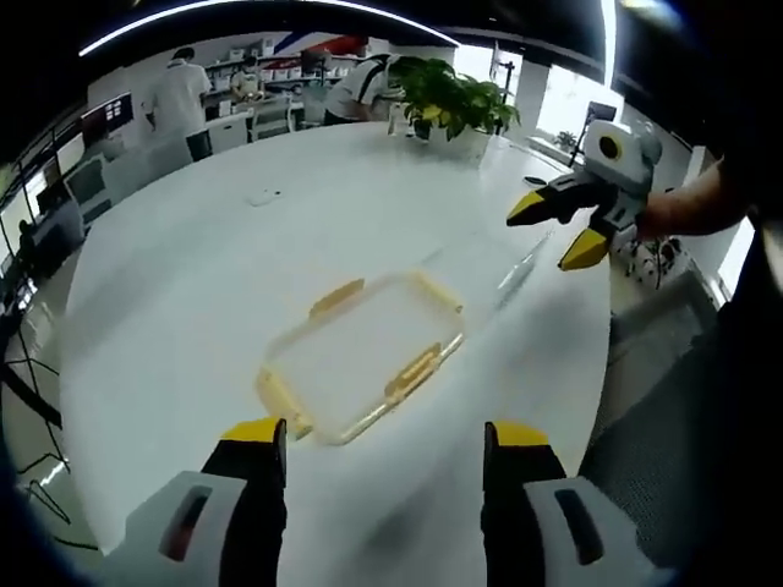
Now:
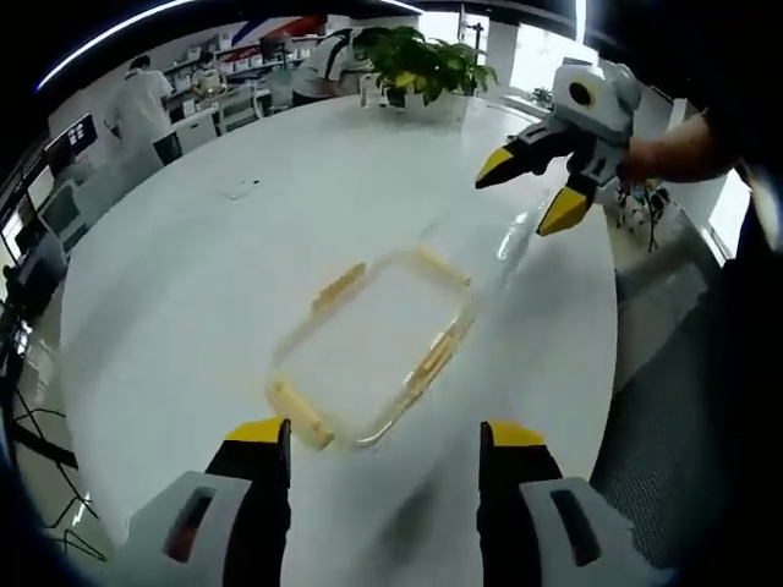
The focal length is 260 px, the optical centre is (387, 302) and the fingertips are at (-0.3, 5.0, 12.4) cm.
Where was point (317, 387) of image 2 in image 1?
[303, 384]
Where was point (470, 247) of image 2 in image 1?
[467, 277]
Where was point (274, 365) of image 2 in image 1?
[266, 360]
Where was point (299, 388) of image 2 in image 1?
[286, 382]
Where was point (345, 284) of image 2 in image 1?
[343, 296]
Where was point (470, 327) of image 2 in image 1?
[455, 348]
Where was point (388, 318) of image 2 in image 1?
[378, 331]
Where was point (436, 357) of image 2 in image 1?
[416, 370]
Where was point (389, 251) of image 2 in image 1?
[390, 272]
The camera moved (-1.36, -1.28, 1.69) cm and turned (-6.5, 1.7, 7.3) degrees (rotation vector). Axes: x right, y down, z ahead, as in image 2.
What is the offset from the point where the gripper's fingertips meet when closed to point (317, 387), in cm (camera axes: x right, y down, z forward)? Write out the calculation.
Match in image 1: (303, 384)
Lens distortion: small
Corrected for the turn = (303, 384) rotated by (6.5, -1.7, -7.3) degrees = (306, 363)
Disparity in y = 363 − 387 = -24 px
Pixels from centre = 363 − 302 = 61 px
Depth = (focal length × move down − pixels from centre × move ahead) ÷ disparity = (260 × (-1.28) − 61 × 1.69) ÷ (-24) = (-332.8 − 103.09) ÷ (-24) = -435.89 ÷ (-24) = 18.2 cm
Right of the camera ≈ -5.3 cm
Down from the camera ≈ 6.4 cm
From the fingertips = (right, down, depth) − fingertips = (-5.3, 6.4, 18.2) − (-0.3, 5.0, 12.4) = (-5.0, 1.4, 5.8) cm
Between the fingers? no
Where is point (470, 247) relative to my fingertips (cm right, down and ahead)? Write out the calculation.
Match in image 1: (467, 277)
Lens distortion: small
Corrected for the turn = (467, 277) rotated by (6.5, -1.7, -7.3) degrees = (454, 238)
Disparity in x = 454 − 470 = -16 px
Pixels from centre = 454 − 387 = 67 px
Depth = (focal length × move right − pixels from centre × move ahead) ÷ disparity = (260 × (-1.36) − 67 × 1.69) ÷ (-16) = (-353.6 − 113.23) ÷ (-16) = -466.83 ÷ (-16) = 29.2 cm
Right of the camera ≈ 9.8 cm
Down from the camera ≈ -6.5 cm
From the fingertips = (right, down, depth) − fingertips = (9.8, -6.5, 29.2) − (-0.3, 5.0, 12.4) = (10.1, -11.5, 16.8) cm
Between the fingers? no
